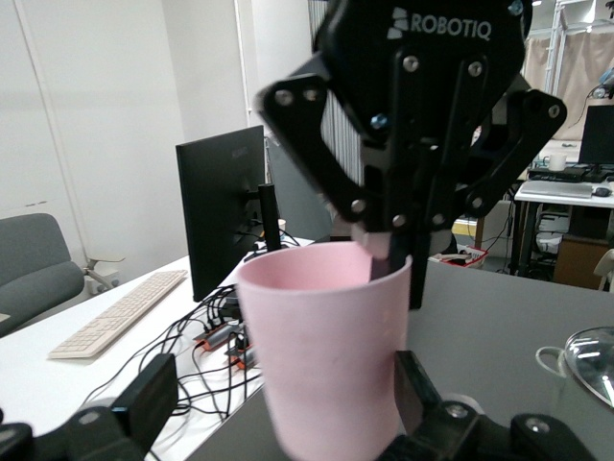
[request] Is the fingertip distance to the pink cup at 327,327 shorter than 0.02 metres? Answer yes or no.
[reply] no
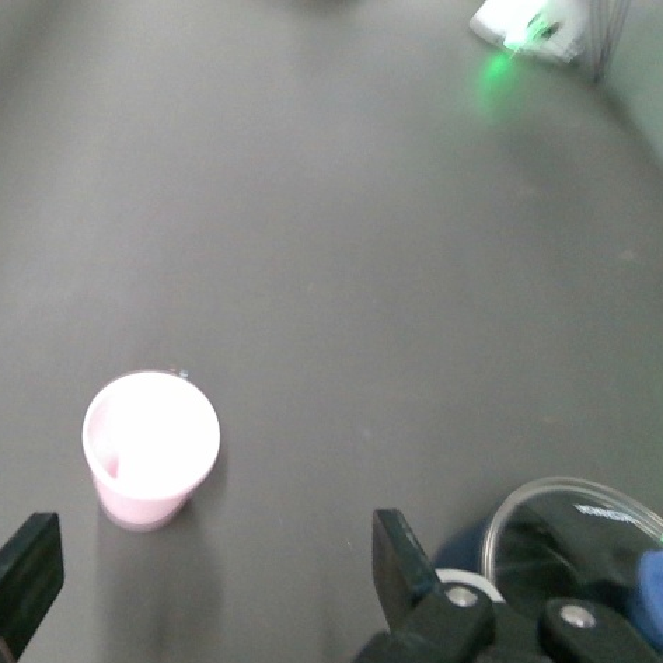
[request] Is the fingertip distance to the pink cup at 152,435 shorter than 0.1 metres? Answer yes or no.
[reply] no
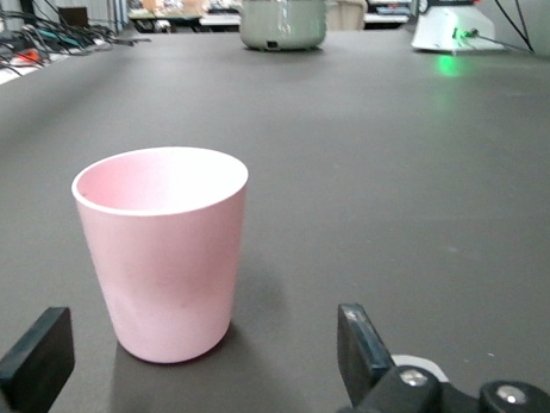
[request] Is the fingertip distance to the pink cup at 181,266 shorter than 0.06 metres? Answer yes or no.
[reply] yes
